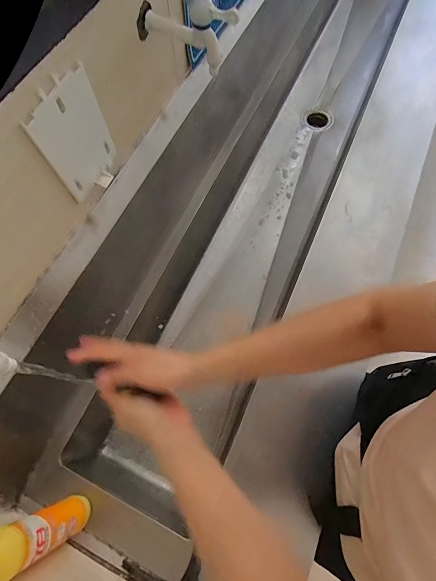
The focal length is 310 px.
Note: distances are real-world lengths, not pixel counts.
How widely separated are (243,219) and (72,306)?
2.027 feet

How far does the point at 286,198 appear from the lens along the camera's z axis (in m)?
1.042

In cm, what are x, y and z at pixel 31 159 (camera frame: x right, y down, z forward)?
(-22.9, -16.1, 37.5)

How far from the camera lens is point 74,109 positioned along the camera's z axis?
385 millimetres

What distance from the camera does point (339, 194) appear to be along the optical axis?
0.763 metres

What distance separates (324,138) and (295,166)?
0.192 metres

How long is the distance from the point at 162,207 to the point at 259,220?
0.391 metres

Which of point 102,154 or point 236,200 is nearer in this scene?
point 102,154

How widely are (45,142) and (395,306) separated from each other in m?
0.444

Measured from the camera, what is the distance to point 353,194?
2.556 ft

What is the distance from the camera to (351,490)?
39.8 cm

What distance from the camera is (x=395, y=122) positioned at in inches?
33.62

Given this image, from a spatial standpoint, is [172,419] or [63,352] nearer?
[172,419]

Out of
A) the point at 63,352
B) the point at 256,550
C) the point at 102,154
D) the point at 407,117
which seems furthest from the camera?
the point at 407,117

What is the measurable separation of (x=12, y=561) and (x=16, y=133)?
1.669 ft

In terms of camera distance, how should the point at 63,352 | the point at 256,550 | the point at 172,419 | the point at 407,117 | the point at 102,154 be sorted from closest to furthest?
the point at 256,550 → the point at 172,419 → the point at 102,154 → the point at 63,352 → the point at 407,117

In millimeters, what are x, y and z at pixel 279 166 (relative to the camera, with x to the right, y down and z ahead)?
(214, -429, 1061)

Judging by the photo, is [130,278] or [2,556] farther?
[130,278]

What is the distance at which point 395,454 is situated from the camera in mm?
296

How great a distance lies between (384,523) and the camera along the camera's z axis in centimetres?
28.7

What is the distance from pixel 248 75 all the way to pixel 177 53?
0.363 m

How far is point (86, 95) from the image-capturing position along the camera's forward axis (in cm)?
39.4

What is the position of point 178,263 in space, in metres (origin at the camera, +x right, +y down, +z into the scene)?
(-0.126, -0.087, 0.972)
